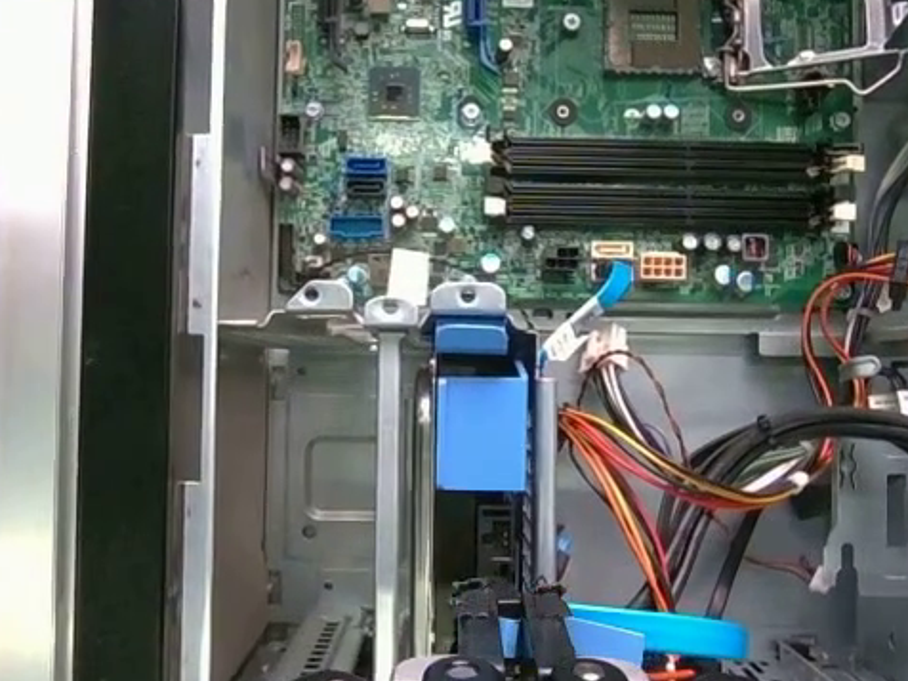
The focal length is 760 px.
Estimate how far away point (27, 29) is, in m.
0.338
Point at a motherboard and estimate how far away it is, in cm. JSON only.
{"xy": [514, 109], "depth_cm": 31.9}
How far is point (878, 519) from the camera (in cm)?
27.2
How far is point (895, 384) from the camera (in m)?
0.281
